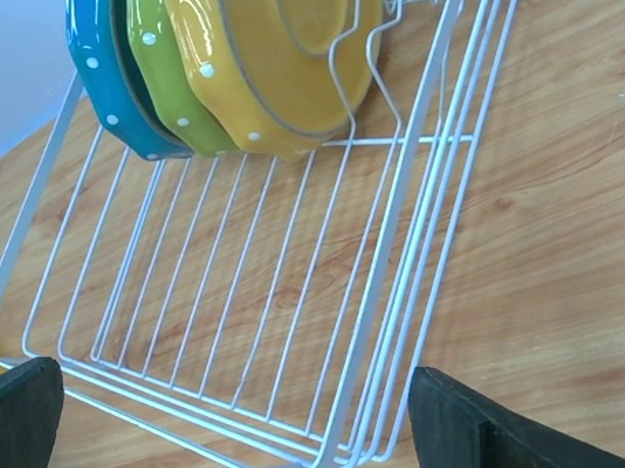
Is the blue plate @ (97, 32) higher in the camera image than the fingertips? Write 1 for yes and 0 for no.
1
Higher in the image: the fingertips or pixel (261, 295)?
pixel (261, 295)
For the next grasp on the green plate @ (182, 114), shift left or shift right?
left
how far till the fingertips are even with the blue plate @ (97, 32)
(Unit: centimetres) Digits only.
25.8
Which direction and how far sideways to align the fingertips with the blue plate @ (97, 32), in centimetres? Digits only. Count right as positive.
-8.7
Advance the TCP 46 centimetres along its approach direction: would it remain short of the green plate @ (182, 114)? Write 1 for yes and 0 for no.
0
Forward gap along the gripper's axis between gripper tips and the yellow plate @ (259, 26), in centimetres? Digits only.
22.5
